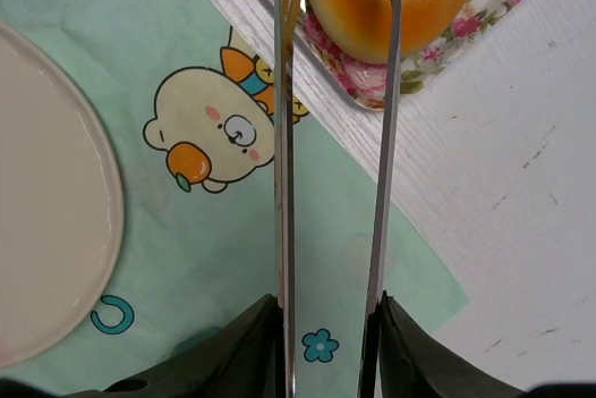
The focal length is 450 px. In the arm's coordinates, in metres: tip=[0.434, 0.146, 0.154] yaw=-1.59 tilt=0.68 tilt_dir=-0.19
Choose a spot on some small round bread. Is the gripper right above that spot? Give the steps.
Small round bread: pixel (385, 10)
Going straight down, the gripper lands at: (307, 235)
Offset right in the image ≈ 0.038 m
Offset up in the image ≈ 0.120 m
Image right, in the arm's axes = (cos(yaw), sin(yaw)) = (cos(-1.59), sin(-1.59)) = (-0.019, -1.000)
Image up, in the arm's axes = (-sin(yaw), cos(yaw)) = (1.000, -0.019)
Move = offset right * image right + offset up * image up = 0.038 * (-0.019, -1.000) + 0.120 * (1.000, -0.019) = (0.119, -0.040) m
New position = tip + move = (0.434, 0.146) + (0.119, -0.040) = (0.553, 0.106) m
Distance to move = sqrt(0.119^2 + (-0.040)^2) = 0.126 m
Lined up (within 0.02 m)? 0.126 >= 0.02, so no
